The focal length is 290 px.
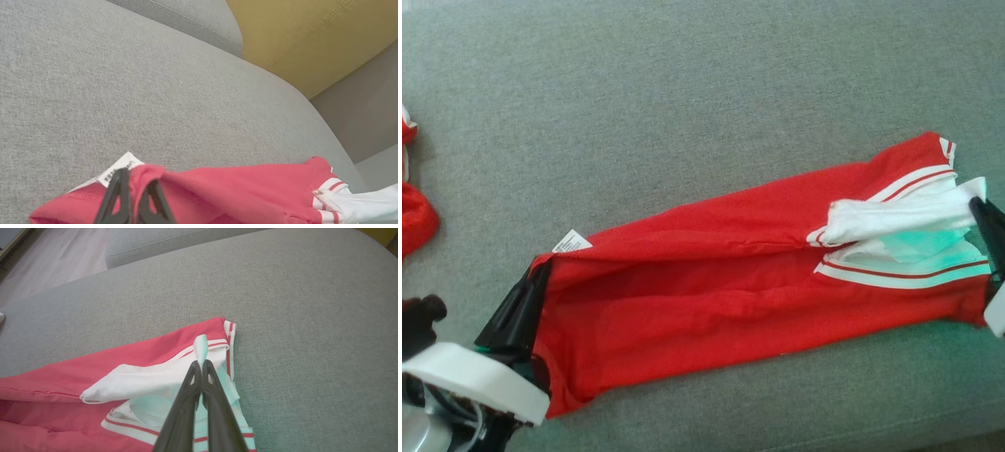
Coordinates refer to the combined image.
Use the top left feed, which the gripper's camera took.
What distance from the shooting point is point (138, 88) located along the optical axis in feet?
0.87

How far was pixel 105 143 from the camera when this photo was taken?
0.20m

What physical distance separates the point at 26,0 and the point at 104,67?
0.09 m

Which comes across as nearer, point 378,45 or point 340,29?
point 340,29

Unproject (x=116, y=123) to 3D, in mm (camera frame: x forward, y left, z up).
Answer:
(217, 64, -9)

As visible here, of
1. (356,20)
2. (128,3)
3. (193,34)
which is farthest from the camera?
(356,20)

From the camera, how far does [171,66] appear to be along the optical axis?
33.9cm

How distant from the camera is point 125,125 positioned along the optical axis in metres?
0.22

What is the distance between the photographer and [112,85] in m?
0.24

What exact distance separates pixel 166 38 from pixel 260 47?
0.47 metres

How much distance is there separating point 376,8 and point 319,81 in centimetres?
24.6

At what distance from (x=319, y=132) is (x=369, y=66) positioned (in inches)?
16.97

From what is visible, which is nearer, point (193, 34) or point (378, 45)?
point (193, 34)

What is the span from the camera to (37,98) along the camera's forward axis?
17.9 centimetres

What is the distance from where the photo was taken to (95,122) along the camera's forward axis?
0.20m

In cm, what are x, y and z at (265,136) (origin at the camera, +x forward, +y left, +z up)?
(39.6, -8.3, -3.4)

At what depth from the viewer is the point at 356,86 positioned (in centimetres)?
94.1

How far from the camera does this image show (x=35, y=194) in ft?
0.46

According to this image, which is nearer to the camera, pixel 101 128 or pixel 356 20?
pixel 101 128

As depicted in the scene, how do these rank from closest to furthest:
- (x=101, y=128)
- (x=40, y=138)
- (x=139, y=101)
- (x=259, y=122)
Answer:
(x=40, y=138)
(x=101, y=128)
(x=139, y=101)
(x=259, y=122)

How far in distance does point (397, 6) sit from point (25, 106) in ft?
2.97

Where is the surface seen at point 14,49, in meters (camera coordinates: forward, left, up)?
(0.192, 0.132, 0.048)

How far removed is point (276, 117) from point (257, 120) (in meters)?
0.07
